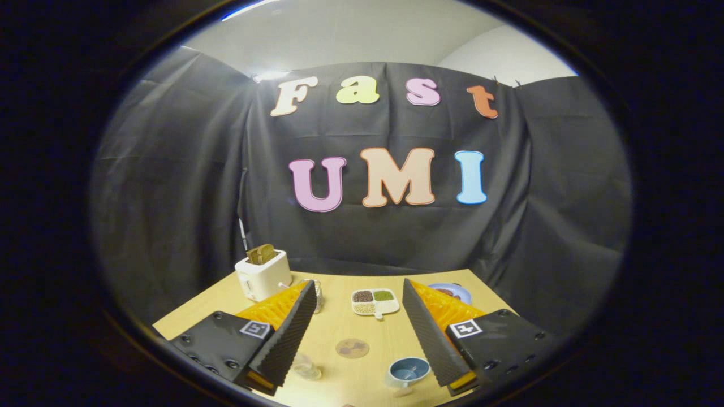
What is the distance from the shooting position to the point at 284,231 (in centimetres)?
88.3

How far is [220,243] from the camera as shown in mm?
760

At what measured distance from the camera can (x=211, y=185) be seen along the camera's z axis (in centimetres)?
71.6

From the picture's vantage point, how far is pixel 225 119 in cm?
72.3

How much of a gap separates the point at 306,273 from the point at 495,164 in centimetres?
115.0

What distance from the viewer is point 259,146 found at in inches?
33.52

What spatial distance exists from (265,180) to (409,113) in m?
0.840

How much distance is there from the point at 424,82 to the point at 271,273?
1263mm

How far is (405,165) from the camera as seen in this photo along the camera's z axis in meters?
0.823

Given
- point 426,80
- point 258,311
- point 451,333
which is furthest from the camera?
point 426,80

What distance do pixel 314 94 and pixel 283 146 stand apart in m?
0.387

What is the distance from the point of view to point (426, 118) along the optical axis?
31.28 inches

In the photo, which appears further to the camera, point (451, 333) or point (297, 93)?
point (297, 93)

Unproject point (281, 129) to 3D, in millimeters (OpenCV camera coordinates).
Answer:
(-462, -508, 841)

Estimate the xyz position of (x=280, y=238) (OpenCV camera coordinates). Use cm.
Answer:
(-45.1, 16.9, 88.8)

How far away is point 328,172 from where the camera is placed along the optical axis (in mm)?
843

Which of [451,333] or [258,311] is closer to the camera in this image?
[451,333]

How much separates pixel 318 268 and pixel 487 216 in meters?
0.939

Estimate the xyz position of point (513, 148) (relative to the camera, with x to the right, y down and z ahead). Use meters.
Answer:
(0.863, -0.416, 0.773)

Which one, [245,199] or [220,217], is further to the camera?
[245,199]

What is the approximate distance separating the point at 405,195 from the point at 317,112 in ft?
2.189

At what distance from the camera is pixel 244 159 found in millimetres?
863

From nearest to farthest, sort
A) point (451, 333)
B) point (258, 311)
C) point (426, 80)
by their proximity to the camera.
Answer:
point (451, 333), point (258, 311), point (426, 80)
